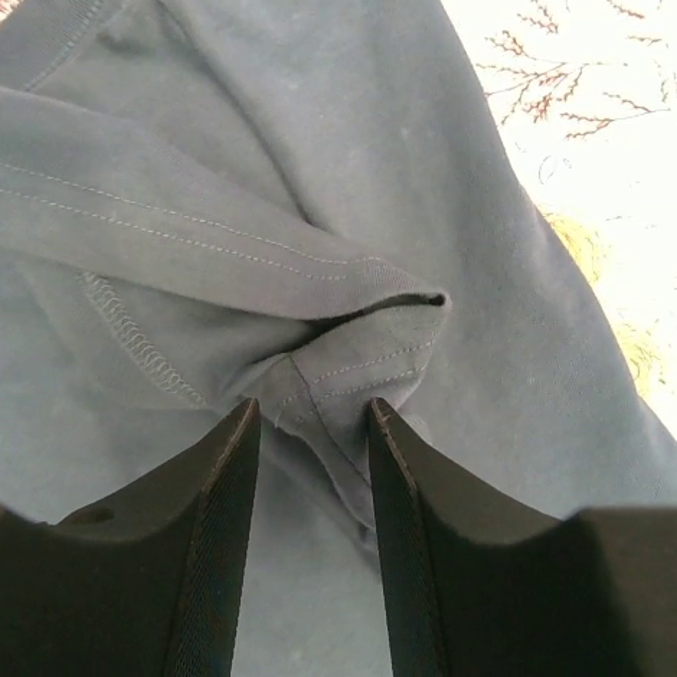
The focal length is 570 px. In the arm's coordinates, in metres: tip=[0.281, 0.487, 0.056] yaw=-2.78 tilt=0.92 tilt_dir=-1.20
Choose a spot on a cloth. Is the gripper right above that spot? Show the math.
Cloth: pixel (248, 231)
Spot straight below the gripper: (312, 408)
Error right in the picture ≈ -0.018 m
Error up in the picture ≈ 0.049 m
Picture right, in the arm's axes = (cos(yaw), sin(yaw)) = (cos(-2.78), sin(-2.78)) = (-0.935, -0.354)
Picture up, in the arm's axes = (-sin(yaw), cos(yaw)) = (0.354, -0.935)
Move = error right · picture right + error up · picture up = -0.018 · (-0.935, -0.354) + 0.049 · (0.354, -0.935) = (0.034, -0.039) m
New position = tip + move = (0.281, 0.487) + (0.034, -0.039) = (0.315, 0.448) m
Distance to move = √(0.034² + (-0.039)²) = 0.052 m
Lined up (within 0.02 m)? 0.052 ≥ 0.02, so no
